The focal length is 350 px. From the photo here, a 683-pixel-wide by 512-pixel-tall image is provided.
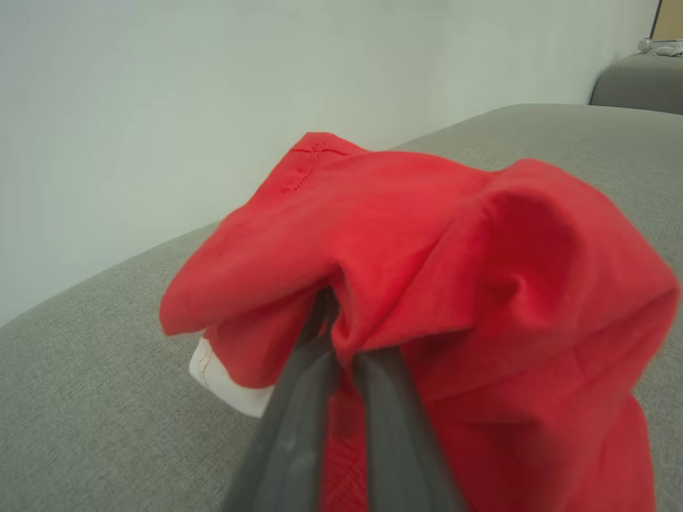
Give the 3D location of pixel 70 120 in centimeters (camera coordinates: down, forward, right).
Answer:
(-11.4, 30.6, -22.9)

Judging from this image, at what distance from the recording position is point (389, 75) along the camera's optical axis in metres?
0.512

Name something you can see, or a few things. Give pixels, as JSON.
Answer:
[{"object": "bunched plain red garment", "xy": [445, 269]}]

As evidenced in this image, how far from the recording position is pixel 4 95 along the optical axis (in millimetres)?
272

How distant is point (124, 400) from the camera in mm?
157

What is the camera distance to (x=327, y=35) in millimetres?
425

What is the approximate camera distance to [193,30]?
339 mm

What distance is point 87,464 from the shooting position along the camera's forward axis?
0.134 metres

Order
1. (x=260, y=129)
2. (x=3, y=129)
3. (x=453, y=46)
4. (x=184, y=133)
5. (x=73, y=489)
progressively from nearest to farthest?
(x=73, y=489), (x=3, y=129), (x=184, y=133), (x=260, y=129), (x=453, y=46)

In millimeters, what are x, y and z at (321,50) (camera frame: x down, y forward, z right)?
(-243, 429, -23)

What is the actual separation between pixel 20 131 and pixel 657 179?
1.864 ft

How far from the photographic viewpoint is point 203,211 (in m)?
0.411

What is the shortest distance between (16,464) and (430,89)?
0.631 metres

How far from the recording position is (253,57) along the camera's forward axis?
38.4 cm

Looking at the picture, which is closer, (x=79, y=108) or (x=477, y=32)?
(x=79, y=108)

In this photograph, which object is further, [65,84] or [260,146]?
[260,146]

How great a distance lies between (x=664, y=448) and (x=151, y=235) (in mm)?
432

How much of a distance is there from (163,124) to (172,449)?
31.8cm
